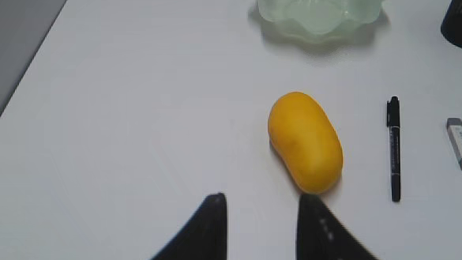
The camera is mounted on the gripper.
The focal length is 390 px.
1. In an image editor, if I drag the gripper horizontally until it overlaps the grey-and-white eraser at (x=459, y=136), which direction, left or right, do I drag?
Right.
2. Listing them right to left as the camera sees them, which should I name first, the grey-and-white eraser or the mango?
The grey-and-white eraser.
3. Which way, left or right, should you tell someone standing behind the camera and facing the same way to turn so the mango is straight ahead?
Right.
